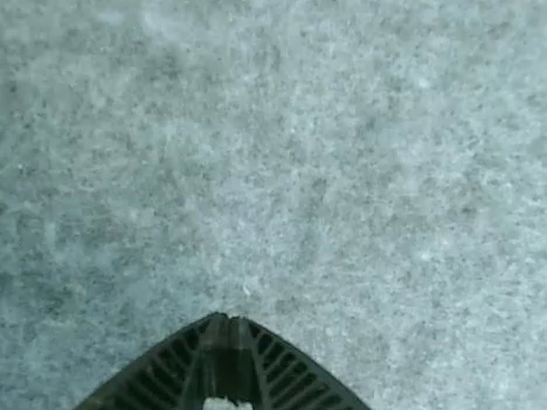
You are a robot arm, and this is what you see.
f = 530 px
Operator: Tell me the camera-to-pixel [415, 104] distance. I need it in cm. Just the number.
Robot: 15.0
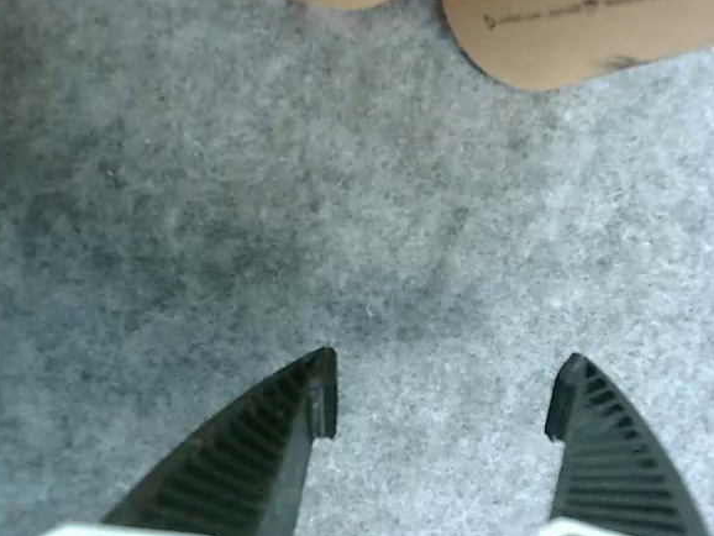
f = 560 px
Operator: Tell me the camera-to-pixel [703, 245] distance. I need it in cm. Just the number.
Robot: 15.3
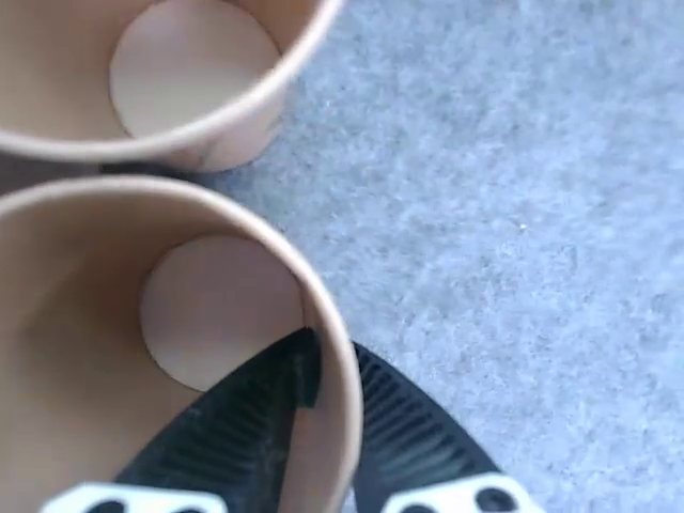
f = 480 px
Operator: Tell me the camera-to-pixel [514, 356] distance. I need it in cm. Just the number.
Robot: 16.8
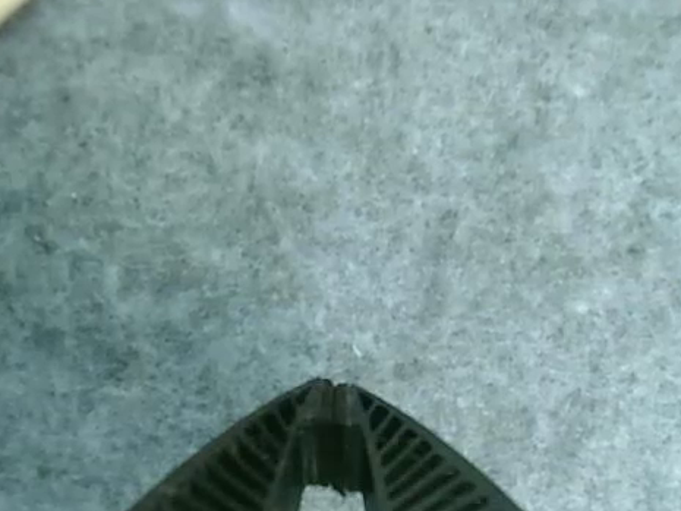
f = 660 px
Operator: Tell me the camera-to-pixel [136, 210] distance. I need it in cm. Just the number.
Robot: 13.7
